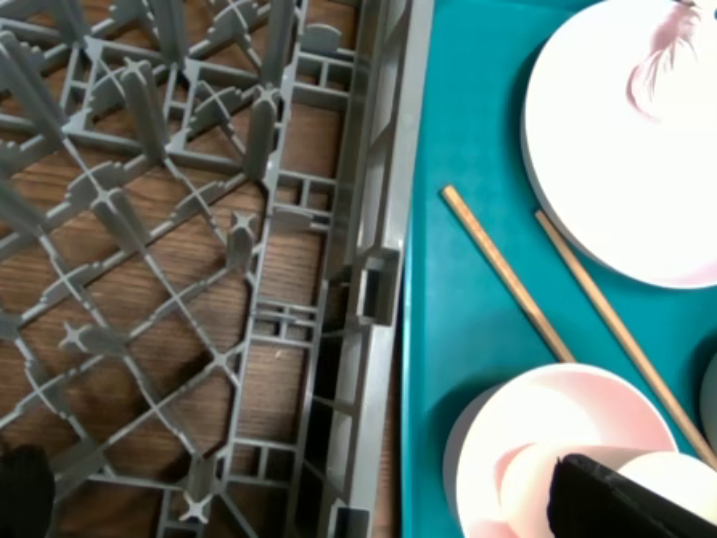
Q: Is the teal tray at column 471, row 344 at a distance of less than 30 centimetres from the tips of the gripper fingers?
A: Yes
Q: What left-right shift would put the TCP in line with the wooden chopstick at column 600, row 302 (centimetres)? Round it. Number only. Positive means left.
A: -18
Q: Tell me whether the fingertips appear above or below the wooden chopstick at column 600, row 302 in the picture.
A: Below
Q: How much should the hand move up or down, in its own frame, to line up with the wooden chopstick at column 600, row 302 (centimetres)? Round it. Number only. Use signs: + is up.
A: -7
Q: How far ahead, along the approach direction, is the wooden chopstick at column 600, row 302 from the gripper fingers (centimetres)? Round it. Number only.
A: 21
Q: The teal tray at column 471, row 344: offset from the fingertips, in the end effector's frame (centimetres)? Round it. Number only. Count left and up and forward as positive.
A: -10, -9, 19
